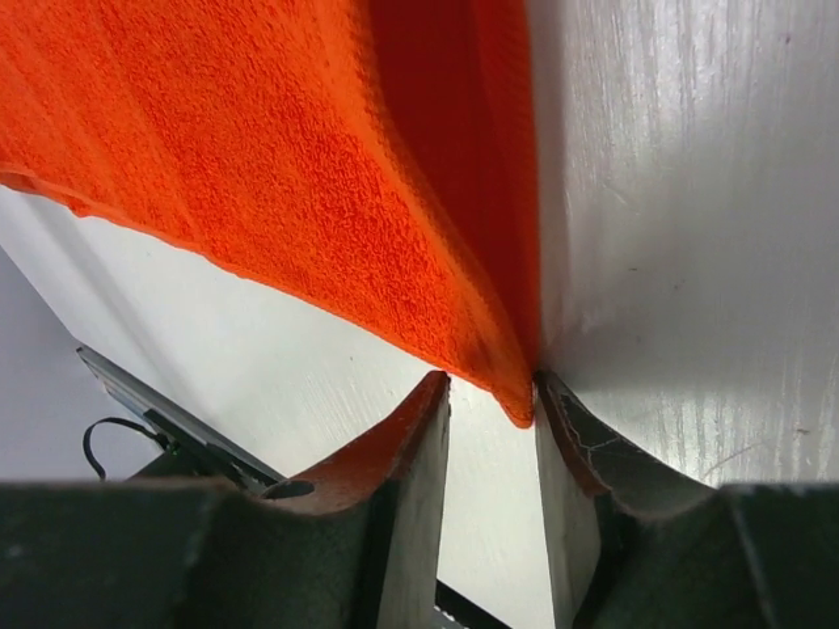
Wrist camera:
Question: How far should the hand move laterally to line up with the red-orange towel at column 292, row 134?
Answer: Left by 5.3 cm.

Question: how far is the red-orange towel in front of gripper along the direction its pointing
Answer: 5.2 cm.

